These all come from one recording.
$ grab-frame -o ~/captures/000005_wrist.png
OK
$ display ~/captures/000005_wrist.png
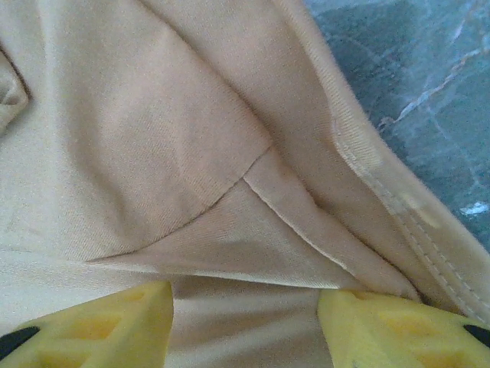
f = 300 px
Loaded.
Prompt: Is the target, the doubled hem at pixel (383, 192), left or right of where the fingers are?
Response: Right

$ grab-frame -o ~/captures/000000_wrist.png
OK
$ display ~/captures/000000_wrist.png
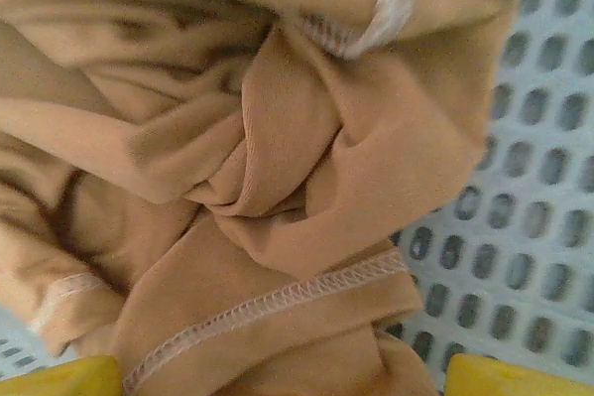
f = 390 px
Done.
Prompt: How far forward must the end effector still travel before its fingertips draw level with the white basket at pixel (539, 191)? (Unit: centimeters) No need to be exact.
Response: 4cm

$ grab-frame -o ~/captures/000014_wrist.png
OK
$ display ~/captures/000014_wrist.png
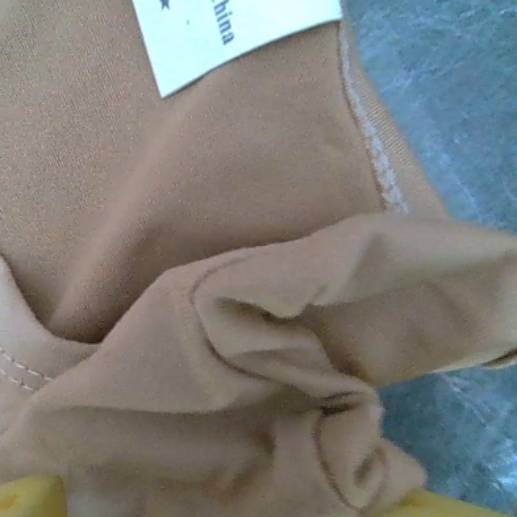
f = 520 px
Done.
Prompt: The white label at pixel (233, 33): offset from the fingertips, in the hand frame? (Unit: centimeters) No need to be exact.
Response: Right 1cm, up 8cm and forward 3cm

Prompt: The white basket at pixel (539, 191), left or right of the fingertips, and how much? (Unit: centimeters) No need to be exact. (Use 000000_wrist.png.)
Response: Right 7cm

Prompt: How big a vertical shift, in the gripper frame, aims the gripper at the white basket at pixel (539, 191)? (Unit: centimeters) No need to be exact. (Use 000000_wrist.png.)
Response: Up 3cm

